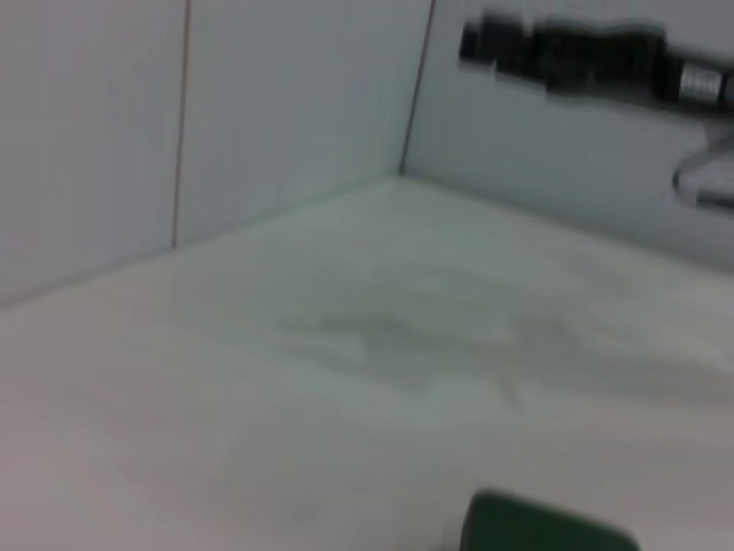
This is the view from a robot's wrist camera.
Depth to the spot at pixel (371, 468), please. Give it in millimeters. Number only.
374
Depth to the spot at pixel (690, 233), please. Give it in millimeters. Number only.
793
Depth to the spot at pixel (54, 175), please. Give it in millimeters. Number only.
435
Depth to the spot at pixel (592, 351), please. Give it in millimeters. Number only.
551
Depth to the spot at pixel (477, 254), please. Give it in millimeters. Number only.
689
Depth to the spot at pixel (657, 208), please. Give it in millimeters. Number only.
800
